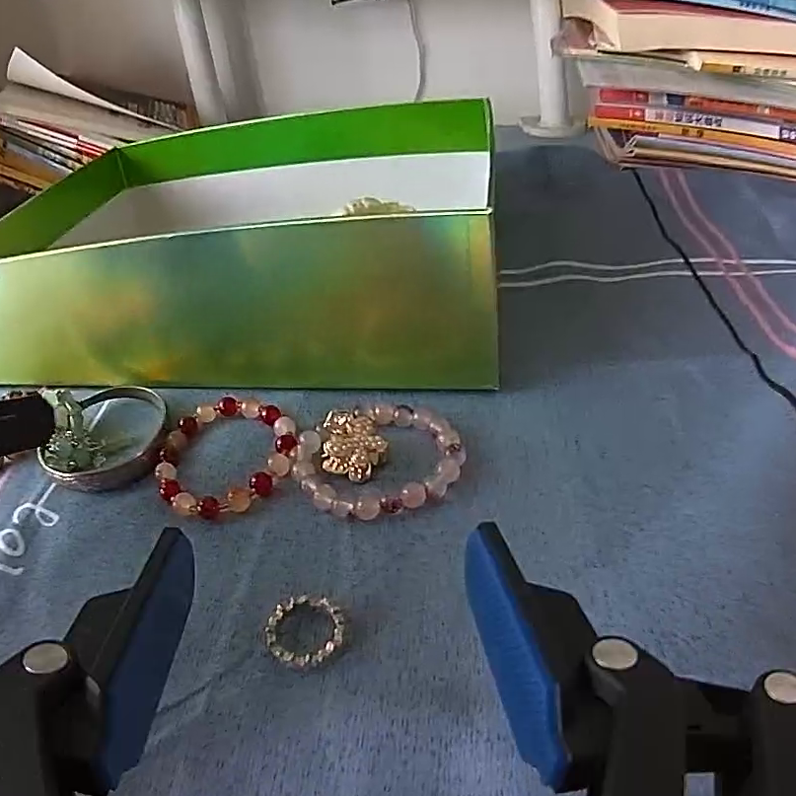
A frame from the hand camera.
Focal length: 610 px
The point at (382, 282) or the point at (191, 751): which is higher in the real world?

point at (382, 282)

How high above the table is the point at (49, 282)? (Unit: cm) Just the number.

5.9

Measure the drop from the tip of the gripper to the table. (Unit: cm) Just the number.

4.2

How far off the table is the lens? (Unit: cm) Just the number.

14.7

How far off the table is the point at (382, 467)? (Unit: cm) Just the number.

0.0

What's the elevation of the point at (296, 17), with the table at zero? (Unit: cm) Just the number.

12.9

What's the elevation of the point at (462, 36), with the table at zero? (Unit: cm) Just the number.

8.6

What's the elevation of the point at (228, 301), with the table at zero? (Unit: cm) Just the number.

4.3

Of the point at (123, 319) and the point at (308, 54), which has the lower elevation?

point at (123, 319)

